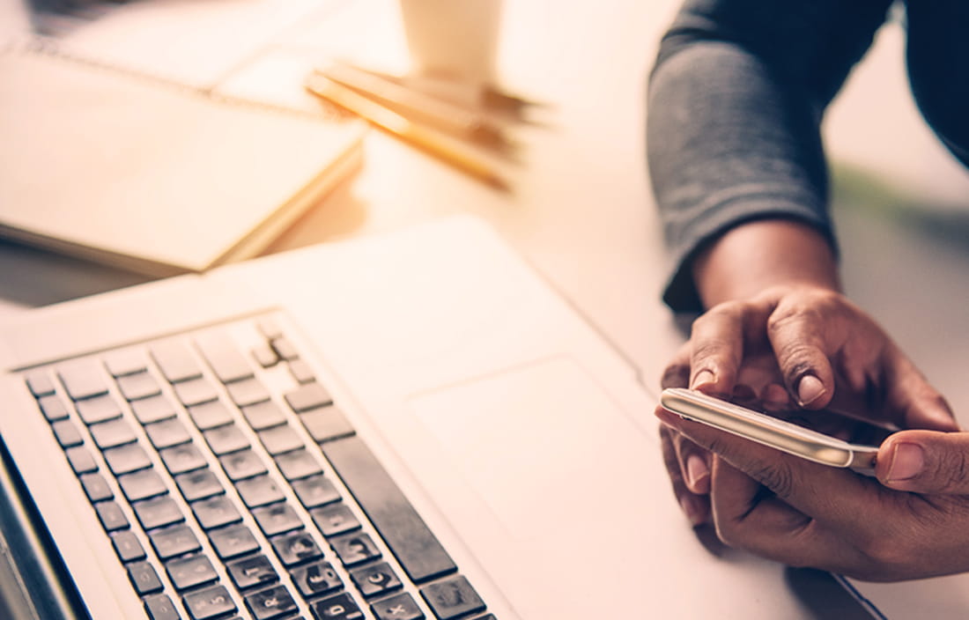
<question>Kindly provide the distance between the spacebar key at 388,510 and the smartphone at 771,430. (in mm)</question>
<answer>201 mm.</answer>
